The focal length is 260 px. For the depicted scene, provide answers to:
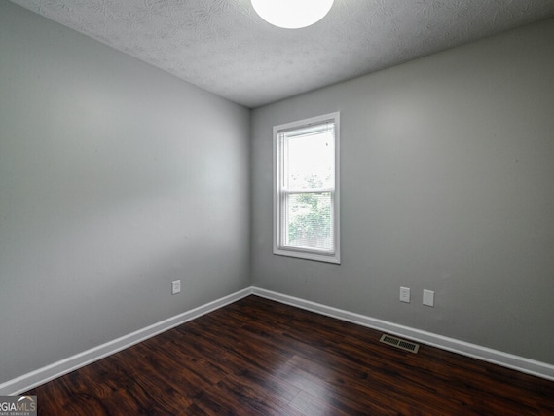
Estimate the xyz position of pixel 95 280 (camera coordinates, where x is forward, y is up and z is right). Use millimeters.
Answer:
(2065, -566, -1415)

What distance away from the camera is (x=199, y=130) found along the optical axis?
284 centimetres

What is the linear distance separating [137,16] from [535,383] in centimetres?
367

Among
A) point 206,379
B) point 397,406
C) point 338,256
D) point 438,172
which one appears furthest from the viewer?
point 338,256

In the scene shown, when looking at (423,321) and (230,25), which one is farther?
(423,321)

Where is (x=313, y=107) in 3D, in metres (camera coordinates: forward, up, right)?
(2.88, 1.14, 0.42)

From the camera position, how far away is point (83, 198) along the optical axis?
2.00m

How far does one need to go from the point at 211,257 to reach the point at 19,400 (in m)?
1.70

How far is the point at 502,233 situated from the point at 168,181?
114 inches

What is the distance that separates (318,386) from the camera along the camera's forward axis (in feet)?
5.58

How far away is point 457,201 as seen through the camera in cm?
204

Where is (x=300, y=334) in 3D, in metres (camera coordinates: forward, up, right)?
(2.38, -1.18, 0.22)

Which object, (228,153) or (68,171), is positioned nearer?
(68,171)

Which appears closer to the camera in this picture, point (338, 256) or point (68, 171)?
point (68, 171)

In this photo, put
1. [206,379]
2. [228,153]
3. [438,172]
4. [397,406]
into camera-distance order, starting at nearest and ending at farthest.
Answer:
1. [397,406]
2. [206,379]
3. [438,172]
4. [228,153]

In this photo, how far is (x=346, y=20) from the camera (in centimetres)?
177

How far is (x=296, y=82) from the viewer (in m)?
2.70

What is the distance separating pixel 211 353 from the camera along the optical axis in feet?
6.94

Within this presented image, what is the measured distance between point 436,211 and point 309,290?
157 centimetres

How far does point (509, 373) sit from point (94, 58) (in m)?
3.89

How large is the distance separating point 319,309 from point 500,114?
240 cm

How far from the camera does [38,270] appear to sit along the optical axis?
5.93 feet

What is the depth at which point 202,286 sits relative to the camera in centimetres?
288
